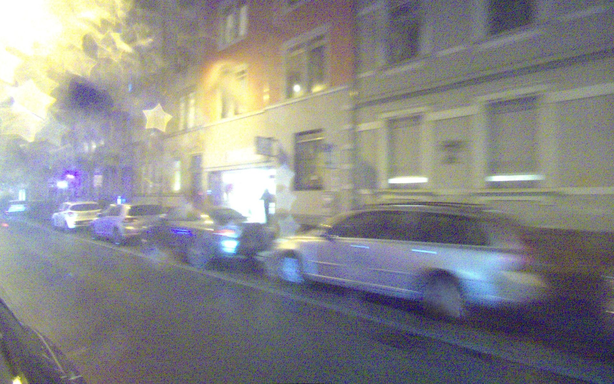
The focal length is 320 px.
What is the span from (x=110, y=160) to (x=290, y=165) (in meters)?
18.4

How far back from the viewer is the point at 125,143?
2379cm

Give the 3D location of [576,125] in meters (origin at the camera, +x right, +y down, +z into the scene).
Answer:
(5.65, -1.31, 6.57)

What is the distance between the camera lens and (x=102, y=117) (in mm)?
27024

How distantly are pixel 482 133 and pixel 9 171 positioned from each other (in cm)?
8502

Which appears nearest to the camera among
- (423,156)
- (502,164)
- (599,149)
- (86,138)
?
(599,149)

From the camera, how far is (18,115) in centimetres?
5986

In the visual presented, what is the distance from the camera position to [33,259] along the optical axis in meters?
8.05

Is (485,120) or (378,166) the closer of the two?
(485,120)

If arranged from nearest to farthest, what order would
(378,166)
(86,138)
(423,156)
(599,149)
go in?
1. (599,149)
2. (423,156)
3. (378,166)
4. (86,138)

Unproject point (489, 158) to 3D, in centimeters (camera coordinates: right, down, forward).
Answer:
(452, -76, 771)

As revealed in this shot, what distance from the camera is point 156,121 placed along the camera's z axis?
1963cm

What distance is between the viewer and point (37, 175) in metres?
45.4

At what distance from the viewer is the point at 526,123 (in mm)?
7283

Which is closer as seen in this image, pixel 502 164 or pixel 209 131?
pixel 502 164

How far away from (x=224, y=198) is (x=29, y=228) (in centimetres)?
1229

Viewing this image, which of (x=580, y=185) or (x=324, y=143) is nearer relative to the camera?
(x=580, y=185)

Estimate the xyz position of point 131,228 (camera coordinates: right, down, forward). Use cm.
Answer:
(-575, 122, 1075)

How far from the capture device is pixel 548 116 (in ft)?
22.6

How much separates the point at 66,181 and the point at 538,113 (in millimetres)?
40928

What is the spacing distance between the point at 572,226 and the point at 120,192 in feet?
85.7

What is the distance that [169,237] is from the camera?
828cm

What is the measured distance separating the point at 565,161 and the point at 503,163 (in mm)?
1161
